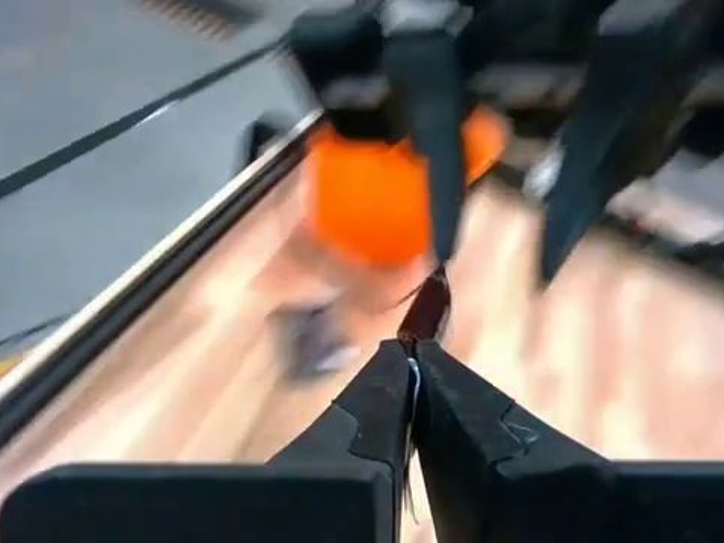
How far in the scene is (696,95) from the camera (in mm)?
168

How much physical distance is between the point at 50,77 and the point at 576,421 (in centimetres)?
242.5

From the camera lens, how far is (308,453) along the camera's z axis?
6.0 cm

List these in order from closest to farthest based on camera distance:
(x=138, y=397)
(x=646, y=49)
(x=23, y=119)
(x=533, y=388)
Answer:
(x=646, y=49) → (x=138, y=397) → (x=533, y=388) → (x=23, y=119)

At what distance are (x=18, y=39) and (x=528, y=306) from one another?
2642 millimetres

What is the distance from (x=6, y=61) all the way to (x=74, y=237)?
1145mm

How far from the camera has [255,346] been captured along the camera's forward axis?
0.42 m

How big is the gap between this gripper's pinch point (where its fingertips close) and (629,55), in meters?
0.11

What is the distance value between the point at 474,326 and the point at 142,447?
0.32 meters

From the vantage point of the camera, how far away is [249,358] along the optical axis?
1.347 feet

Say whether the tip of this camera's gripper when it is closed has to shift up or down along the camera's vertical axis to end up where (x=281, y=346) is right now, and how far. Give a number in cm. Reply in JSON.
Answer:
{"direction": "down", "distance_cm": 4.5}

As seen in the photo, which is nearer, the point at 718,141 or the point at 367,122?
the point at 718,141

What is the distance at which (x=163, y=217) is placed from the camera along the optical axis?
167.0cm

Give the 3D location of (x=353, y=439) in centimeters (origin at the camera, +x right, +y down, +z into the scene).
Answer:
(-0.1, 2.2, 6.3)

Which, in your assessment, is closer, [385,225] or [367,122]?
[367,122]

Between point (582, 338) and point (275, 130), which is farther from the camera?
point (275, 130)

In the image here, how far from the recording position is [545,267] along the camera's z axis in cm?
13.9

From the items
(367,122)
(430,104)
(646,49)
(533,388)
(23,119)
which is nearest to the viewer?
(646,49)

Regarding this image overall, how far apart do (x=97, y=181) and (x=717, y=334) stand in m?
1.81

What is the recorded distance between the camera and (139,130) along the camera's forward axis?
1.97 m

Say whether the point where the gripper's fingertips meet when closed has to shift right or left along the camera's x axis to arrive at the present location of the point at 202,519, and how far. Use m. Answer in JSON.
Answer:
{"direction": "left", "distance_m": 0.023}

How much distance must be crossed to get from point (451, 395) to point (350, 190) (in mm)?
396

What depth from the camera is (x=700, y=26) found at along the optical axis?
0.14 m

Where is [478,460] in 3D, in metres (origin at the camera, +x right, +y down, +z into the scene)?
(0.014, 0.023, 0.060)

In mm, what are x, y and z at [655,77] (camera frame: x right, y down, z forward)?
(86, -57, 142)

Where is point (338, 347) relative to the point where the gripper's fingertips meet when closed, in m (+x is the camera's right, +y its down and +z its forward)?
(-0.032, 0.048, 0.328)

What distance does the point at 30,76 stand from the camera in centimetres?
204.7
